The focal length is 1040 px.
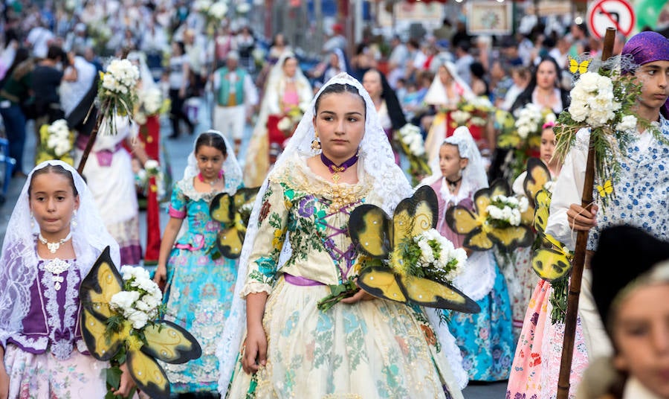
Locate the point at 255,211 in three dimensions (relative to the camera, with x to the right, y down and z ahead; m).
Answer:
(-0.35, 0.05, 4.57)

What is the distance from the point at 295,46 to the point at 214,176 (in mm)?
28884

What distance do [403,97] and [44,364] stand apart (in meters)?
17.5

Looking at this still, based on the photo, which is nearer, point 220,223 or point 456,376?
point 456,376

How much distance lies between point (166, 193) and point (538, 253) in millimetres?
9005

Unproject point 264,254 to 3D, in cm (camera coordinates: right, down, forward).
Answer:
(-30, 24, 445)

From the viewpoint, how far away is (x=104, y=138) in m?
10.6

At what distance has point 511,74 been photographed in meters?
18.3

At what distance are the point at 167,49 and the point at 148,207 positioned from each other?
19.5m

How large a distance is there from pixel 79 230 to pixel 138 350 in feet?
2.59

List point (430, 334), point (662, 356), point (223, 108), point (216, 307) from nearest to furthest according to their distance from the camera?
point (662, 356) → point (430, 334) → point (216, 307) → point (223, 108)

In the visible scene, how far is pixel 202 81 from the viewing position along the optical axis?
28.2 m

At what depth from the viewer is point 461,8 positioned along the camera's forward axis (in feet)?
110

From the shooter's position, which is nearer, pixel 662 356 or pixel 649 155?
pixel 662 356

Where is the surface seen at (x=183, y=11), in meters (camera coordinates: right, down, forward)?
(-4.63, -5.78, 31.92)

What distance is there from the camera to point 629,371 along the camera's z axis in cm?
227

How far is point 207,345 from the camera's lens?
279 inches

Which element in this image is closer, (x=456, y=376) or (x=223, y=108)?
(x=456, y=376)

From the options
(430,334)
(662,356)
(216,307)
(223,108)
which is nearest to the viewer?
(662,356)

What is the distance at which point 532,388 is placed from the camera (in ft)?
17.5

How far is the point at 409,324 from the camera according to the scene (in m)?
4.32

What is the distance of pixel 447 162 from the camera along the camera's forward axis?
7.75 m

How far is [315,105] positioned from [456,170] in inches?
134
